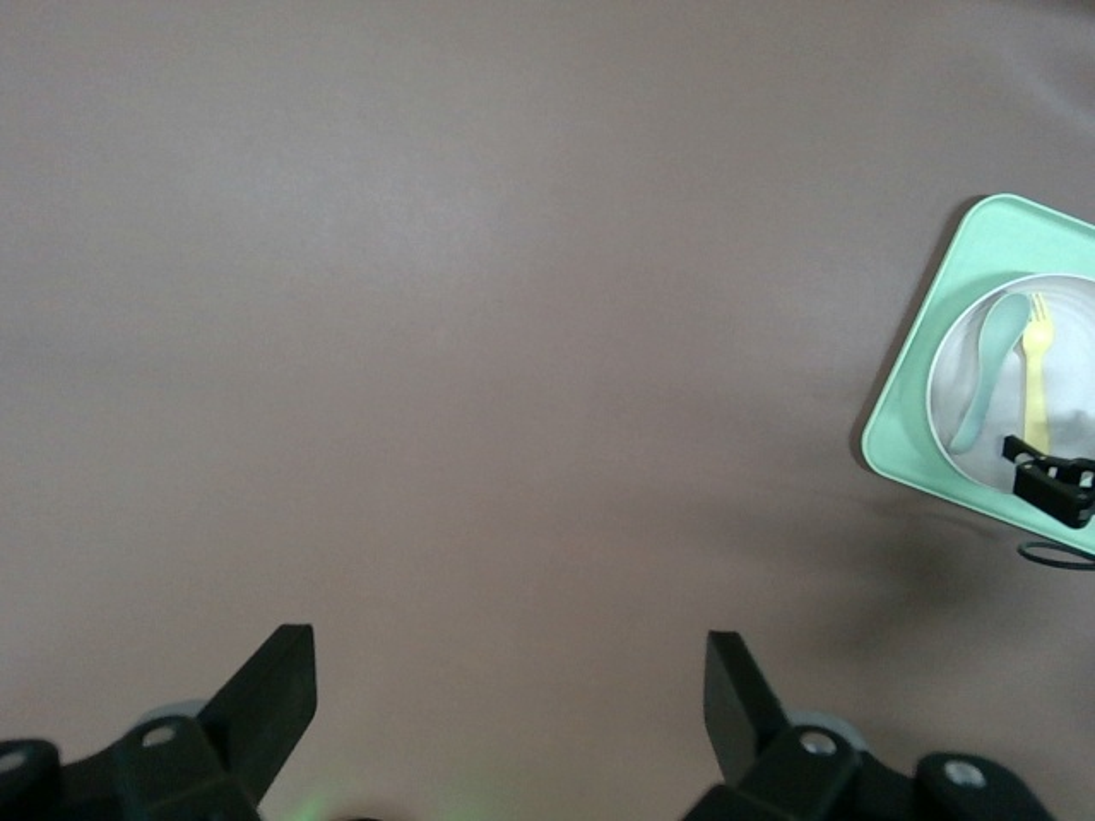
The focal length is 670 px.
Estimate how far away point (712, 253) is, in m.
0.593
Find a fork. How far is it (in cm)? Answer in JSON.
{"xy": [1039, 329], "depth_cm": 58.1}
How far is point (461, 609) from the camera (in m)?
0.655
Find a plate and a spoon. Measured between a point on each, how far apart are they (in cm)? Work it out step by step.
Plate: pixel (1070, 291), depth ≈ 57.6 cm
Spoon: pixel (1005, 320), depth ≈ 58.2 cm
Difference across the image ≈ 5.8 cm
Depth difference = 58.2 − 57.6 = 0.6 cm
Straight-line distance = √(difference across the image² + depth difference²) = √(5.8² + 0.6²) = 5.8 cm
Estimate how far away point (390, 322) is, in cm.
61.0
